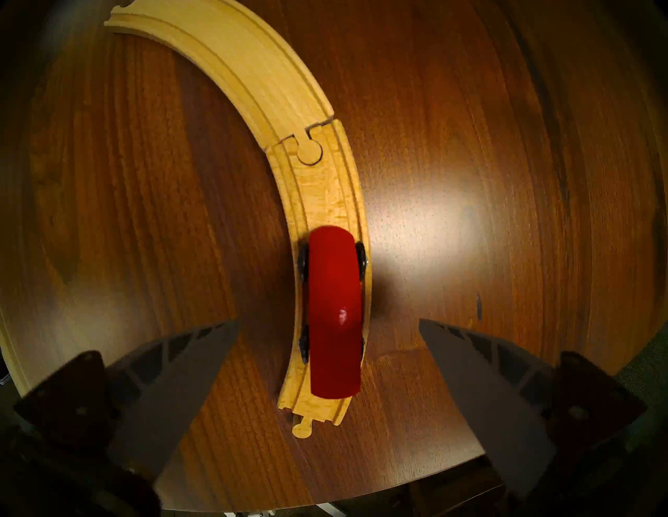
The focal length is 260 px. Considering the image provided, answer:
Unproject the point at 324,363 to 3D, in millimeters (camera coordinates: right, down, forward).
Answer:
(-2, 42, 98)

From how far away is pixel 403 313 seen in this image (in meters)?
0.148

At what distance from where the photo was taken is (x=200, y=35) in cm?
10.8

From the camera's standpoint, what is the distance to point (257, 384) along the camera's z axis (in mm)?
149

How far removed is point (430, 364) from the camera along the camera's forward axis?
0.154 metres

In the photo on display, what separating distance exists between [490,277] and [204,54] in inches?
8.05

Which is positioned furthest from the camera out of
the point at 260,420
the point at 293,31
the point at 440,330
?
the point at 260,420

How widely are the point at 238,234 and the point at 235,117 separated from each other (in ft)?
0.205

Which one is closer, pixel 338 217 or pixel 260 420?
pixel 338 217

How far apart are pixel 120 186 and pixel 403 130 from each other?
0.161 metres

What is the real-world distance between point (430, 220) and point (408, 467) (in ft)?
0.596

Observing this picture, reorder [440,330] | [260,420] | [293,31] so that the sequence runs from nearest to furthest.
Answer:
[440,330] → [293,31] → [260,420]

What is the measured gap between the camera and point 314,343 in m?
0.099

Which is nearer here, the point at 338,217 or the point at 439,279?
the point at 338,217

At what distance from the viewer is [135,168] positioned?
126mm

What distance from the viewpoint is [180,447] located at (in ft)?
0.504

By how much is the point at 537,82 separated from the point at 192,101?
0.213m

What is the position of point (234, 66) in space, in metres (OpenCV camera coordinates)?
(-0.047, -0.094, 0.112)

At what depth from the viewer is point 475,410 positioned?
7.1 cm

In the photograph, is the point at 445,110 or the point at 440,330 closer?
the point at 440,330

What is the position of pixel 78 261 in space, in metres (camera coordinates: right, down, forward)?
(-0.155, 0.003, 0.131)

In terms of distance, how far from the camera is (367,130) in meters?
0.132

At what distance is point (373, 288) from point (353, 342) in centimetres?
5.1
